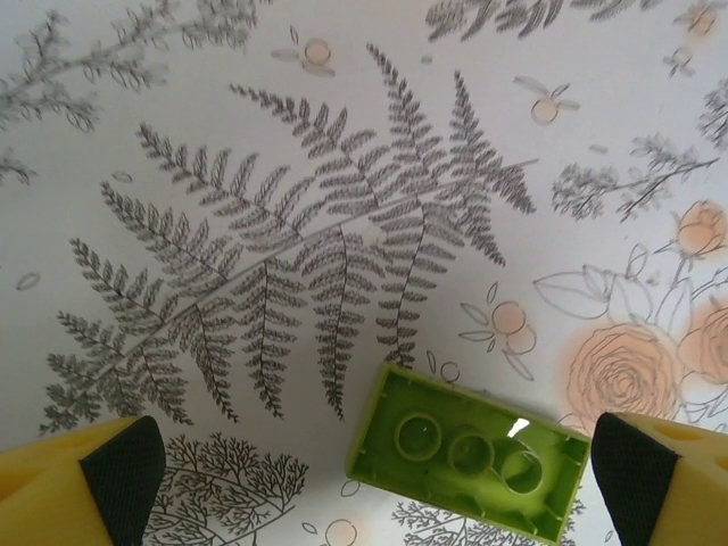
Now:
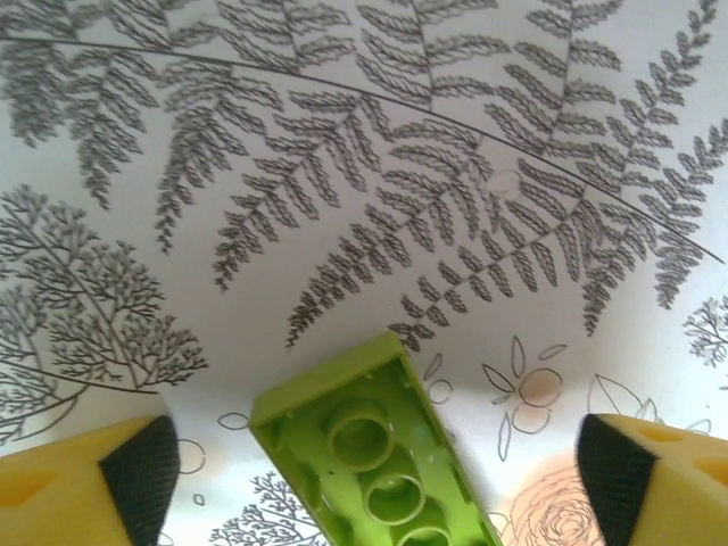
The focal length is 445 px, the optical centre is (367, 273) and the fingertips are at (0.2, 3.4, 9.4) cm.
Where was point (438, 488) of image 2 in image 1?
[499, 429]
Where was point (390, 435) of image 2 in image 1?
[430, 418]
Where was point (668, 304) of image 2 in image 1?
[531, 208]
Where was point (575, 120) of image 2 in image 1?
[378, 175]
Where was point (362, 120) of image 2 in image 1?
[274, 273]
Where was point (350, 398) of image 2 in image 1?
[392, 417]
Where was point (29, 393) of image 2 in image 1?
out of view
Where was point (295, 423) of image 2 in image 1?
[374, 456]
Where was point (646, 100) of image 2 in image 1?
[405, 132]
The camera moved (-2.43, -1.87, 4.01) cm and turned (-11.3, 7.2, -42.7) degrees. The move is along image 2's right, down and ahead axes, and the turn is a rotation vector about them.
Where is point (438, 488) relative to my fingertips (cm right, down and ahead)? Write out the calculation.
Match in image 1: (499, 429)
Lens distortion: small
With the camera's turn undone = (499, 429) rotated by (11.3, -7.2, 42.7) degrees = (339, 366)
Disparity in y = 366 − 488 = -122 px
Pixels from centre = 366 − 273 = 93 px
Depth = (focal length × move down − pixels from centre × move ahead) / disparity = (445 × (-1.87) − 93 × 4.01) / (-122) = (-832.15 − 372.93) / (-122) = -1205.08 / (-122) = 9.9 cm
Right of the camera = (x − centre x) × depth / focal length = (438 − 367) × 9.9 / 445 = 1.6 cm
Down from the camera = (y − centre y) × depth / focal length = (488 − 273) × 9.9 / 445 = 4.8 cm
Offset = (right, down, depth) − fingertips = (1.6, 4.8, 9.9) − (0.2, 3.4, 9.4) = (1.4, 1.4, 0.5) cm
Would the fingertips close on that exact spot? maybe
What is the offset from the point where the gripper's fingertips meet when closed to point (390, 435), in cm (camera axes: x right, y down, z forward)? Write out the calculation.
Match in image 1: (430, 418)
Lens distortion: small
With the camera's turn undone = (430, 418) rotated by (11.3, -7.2, 42.7) degrees = (297, 318)
Disparity in y = 318 − 435 = -117 px
Pixels from centre = 318 − 273 = 45 px
Depth = (focal length × move down − pixels from centre × move ahead) / disparity = (445 × (-1.87) − 45 × 4.01) / (-117) = (-832.15 − 180.45) / (-117) = -1012.6 / (-117) = 8.7 cm
Right of the camera = (x − centre x) × depth / focal length = (390 − 367) × 8.7 / 445 = 0.4 cm
Down from the camera = (y − centre y) × depth / focal length = (435 − 273) × 8.7 / 445 = 3.2 cm
Offset = (right, down, depth) − fingertips = (0.4, 3.2, 8.7) − (0.2, 3.4, 9.4) = (0.2, -0.2, -0.7) cm
Would the fingertips close on that exact spot? yes
